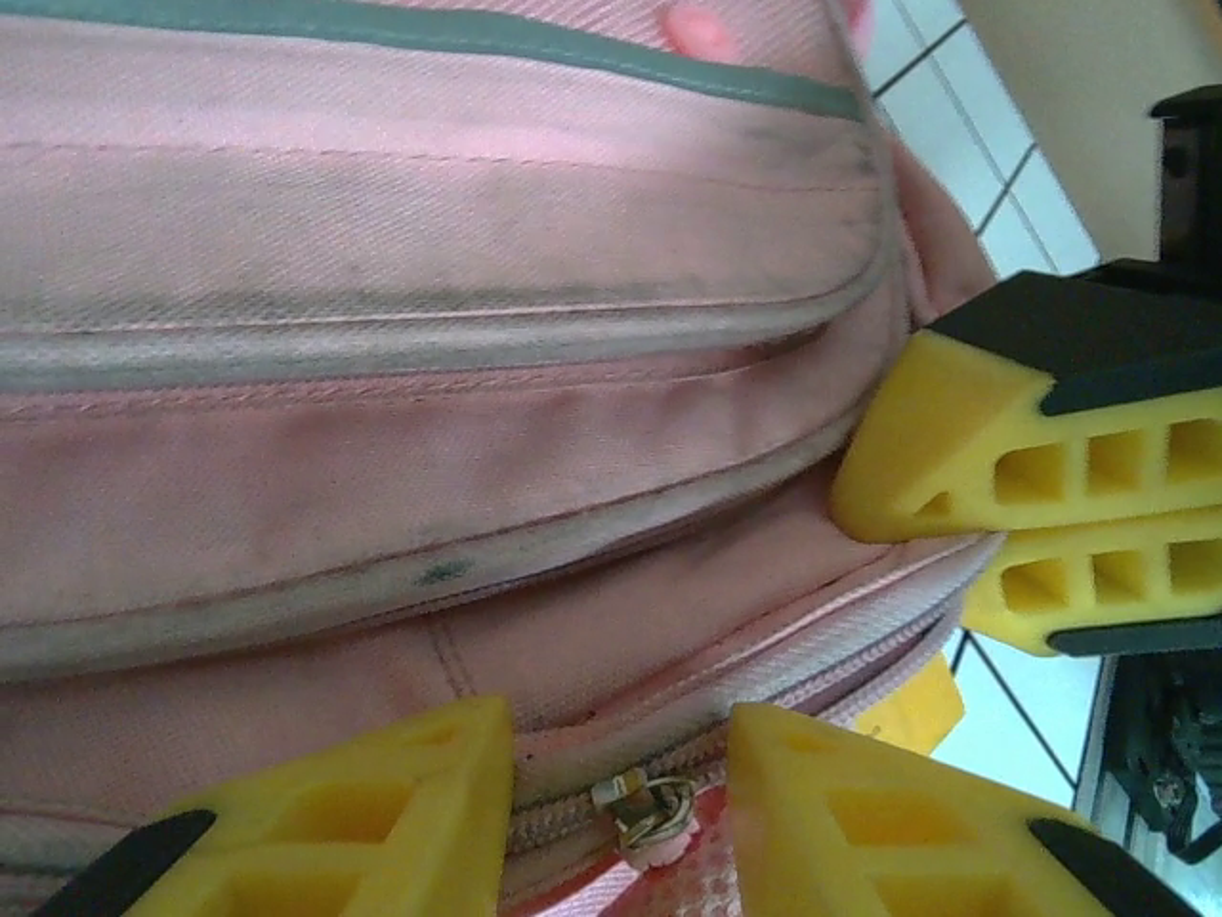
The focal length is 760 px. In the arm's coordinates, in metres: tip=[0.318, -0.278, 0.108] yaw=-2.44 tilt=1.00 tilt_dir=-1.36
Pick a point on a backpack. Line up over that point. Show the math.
Backpack: at (480, 344)
Spot straight below the gripper: (605, 738)
Error right in the image ≈ -0.020 m
Error up in the image ≈ 0.052 m
Image right, in the arm's axes = (cos(yaw), sin(yaw)) = (cos(-2.44), sin(-2.44)) = (-0.764, -0.645)
Image up, in the arm's axes = (-sin(yaw), cos(yaw)) = (0.645, -0.764)
Move = error right * image right + error up * image up = -0.020 * (-0.764, -0.645) + 0.052 * (0.645, -0.764) = (0.049, -0.027) m
New position = tip + move = (0.318, -0.278) + (0.049, -0.027) = (0.367, -0.305) m
Distance to move = sqrt(0.049^2 + (-0.027)^2) = 0.056 m
Lined up before the move (within 0.02 m)? 0.056 >= 0.02, so no
